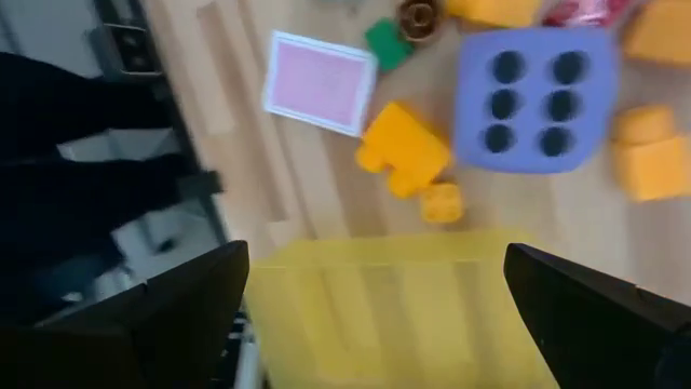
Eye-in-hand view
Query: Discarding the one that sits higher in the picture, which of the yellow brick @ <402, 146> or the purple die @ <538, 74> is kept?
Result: the yellow brick
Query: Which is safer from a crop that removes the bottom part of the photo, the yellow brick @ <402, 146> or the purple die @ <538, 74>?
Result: the purple die
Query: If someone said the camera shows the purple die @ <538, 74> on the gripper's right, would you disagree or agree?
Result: agree
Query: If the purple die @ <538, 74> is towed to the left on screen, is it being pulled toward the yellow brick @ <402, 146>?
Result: yes
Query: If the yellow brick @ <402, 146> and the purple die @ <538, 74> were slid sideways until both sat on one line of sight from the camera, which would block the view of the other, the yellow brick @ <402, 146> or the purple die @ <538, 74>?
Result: the purple die
